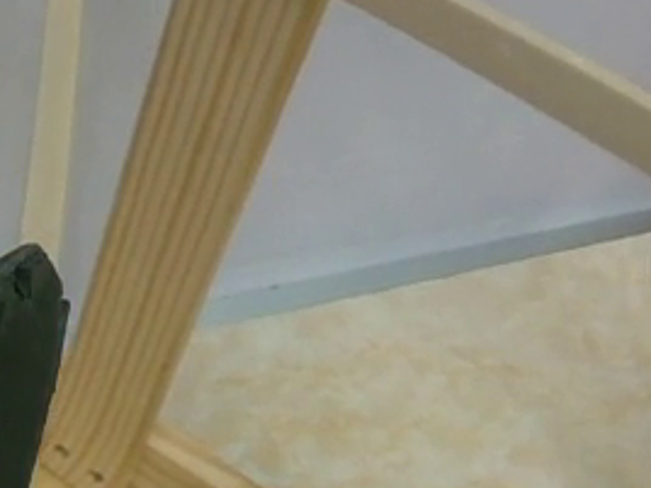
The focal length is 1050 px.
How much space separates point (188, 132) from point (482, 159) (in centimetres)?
38.9

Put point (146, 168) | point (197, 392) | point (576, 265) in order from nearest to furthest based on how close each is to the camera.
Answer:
point (146, 168), point (197, 392), point (576, 265)

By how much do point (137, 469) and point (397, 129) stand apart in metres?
0.260

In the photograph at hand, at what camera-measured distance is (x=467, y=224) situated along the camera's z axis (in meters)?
0.779

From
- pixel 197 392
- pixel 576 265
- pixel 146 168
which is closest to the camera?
pixel 146 168

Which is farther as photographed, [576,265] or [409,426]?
[576,265]

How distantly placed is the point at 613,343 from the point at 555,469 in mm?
130

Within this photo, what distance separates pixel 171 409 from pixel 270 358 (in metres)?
0.075

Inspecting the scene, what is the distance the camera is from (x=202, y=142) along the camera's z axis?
14.84 inches

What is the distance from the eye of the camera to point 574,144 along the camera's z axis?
2.535 feet

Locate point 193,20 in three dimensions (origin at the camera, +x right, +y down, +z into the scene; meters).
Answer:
(-0.044, -0.075, 0.348)

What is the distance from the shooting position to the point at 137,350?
46.4cm

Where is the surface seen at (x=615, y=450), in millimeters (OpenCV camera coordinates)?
(186, 131, 679)

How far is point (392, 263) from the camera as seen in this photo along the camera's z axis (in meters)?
0.742

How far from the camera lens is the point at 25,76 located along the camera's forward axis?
0.519 m

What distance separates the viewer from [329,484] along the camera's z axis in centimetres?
60.6

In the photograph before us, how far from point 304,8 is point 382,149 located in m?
0.348

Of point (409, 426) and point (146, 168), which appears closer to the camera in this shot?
point (146, 168)

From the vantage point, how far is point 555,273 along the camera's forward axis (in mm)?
780

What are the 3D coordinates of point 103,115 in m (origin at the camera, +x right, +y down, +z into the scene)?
(-0.118, -0.069, 0.560)

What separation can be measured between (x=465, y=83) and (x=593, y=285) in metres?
0.212

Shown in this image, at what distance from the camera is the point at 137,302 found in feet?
1.461
